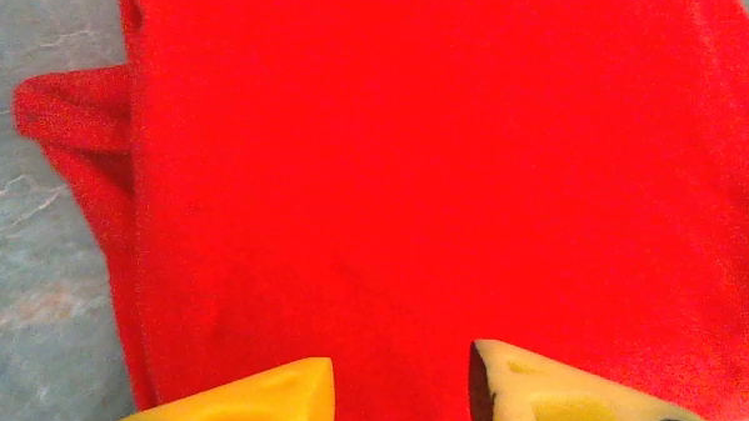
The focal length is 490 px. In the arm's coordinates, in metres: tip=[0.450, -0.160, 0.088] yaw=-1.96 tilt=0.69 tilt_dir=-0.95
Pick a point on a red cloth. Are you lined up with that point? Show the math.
Red cloth: pixel (413, 135)
Going straight down, the gripper lands at: (317, 320)
Offset right in the picture ~ 0.036 m
Offset up in the picture ~ 0.063 m
Picture right, in the arm's axes = (cos(yaw), sin(yaw)) = (cos(-1.96), sin(-1.96)) = (-0.379, -0.925)
Picture up, in the arm's axes = (-sin(yaw), cos(yaw)) = (0.925, -0.379)
Move = offset right * picture right + offset up * picture up = 0.036 * (-0.379, -0.925) + 0.063 * (0.925, -0.379) = (0.045, -0.057) m
Goal = tip + move = (0.450, -0.160) + (0.045, -0.057) = (0.495, -0.217) m
Distance to move = sqrt(0.045**2 + (-0.057)**2) = 0.073 m
Lined up (within 0.02 m)? 0.073 >= 0.02, so no
